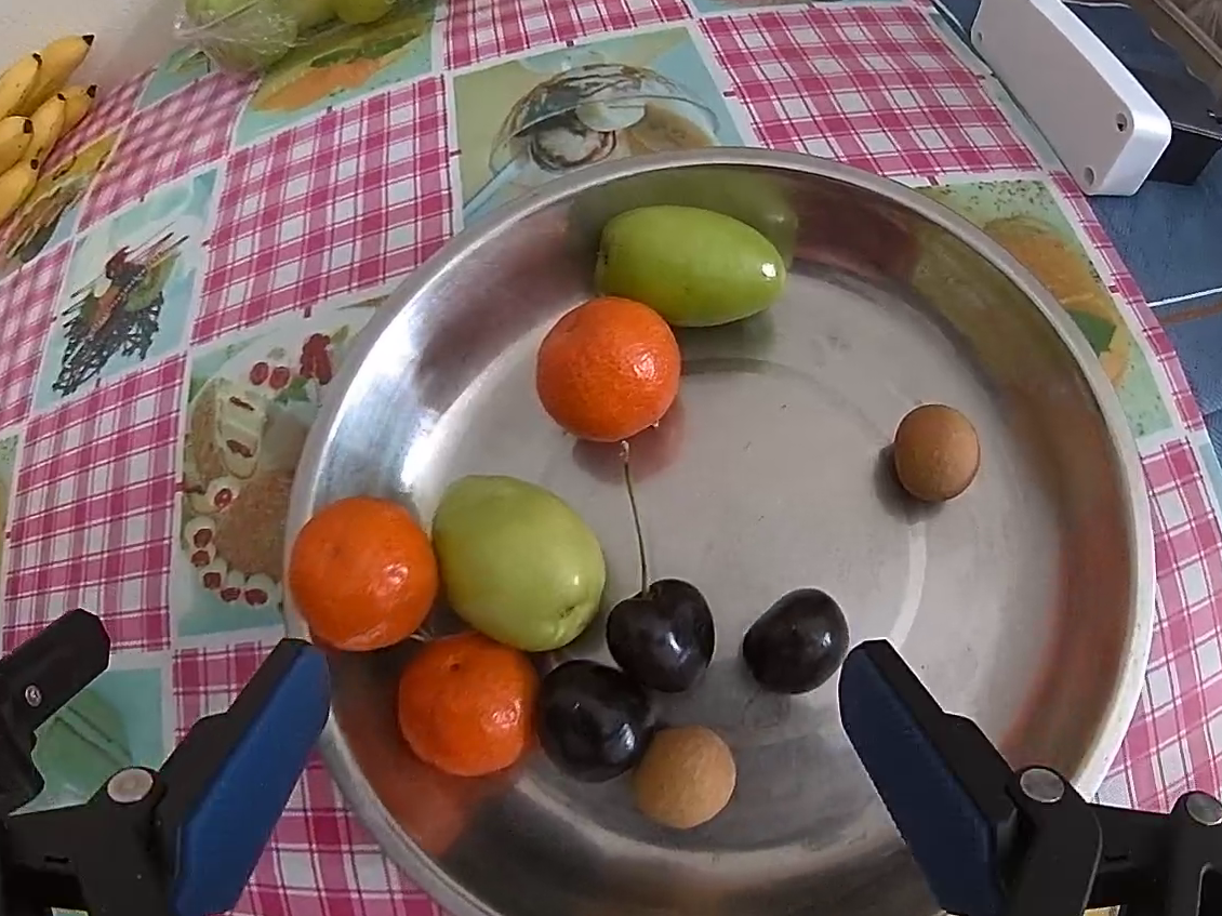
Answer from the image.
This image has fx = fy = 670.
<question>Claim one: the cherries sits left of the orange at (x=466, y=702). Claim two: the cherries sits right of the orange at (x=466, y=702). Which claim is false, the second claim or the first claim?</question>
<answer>The first claim</answer>
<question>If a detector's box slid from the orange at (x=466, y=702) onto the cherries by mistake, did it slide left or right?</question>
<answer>Right</answer>
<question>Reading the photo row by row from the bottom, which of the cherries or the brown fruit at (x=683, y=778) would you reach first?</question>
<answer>The brown fruit</answer>
